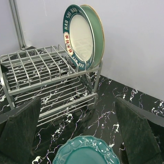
Query: Where's the mint plate at 96,30 relative to the claw, left or right? Reply in plain English.
Result: To grasp the mint plate at 96,30, the jaws have to slide right.
Query: Left or right: which way must the jaws travel to line up with the teal plate at 86,152? Reply in plain English.
Result: In the photo, the teal plate at 86,152 is found to the right of the gripper.
Query: How far must I translate sideways so my jaws align with the cream plate at 79,34? Reply in plain English.
Result: Lining my fingers up with the cream plate at 79,34 takes a sideways move of 0.2 inches to the right.
Query: What is the projected distance from the fingertips to the teal plate at 86,152 along the approach direction? Reply in plain English.
Result: Along the tool axis, the teal plate at 86,152 sits beyond the tool tip by 1.0 inches.
Query: What's the depth of the cream plate at 79,34 in this frame? Reply in plain English.
Result: The distance from the camera to the cream plate at 79,34 comes out to 16.8 inches.
